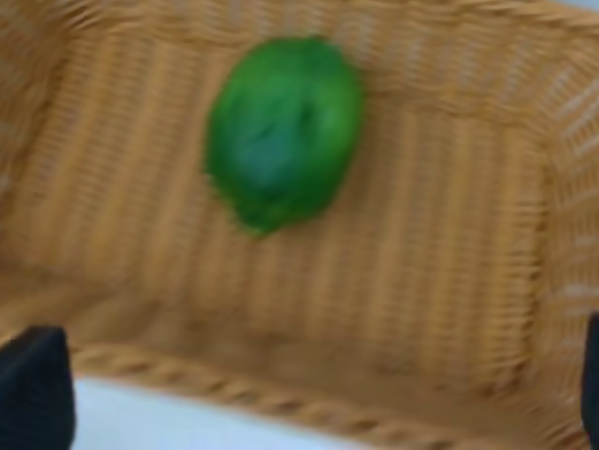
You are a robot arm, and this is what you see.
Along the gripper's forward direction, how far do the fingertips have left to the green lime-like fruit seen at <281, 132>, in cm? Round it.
15 cm.
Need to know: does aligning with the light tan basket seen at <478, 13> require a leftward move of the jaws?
No.
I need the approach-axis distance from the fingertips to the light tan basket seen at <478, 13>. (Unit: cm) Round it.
20 cm.
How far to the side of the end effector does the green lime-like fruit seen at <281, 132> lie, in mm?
Left 13 mm.
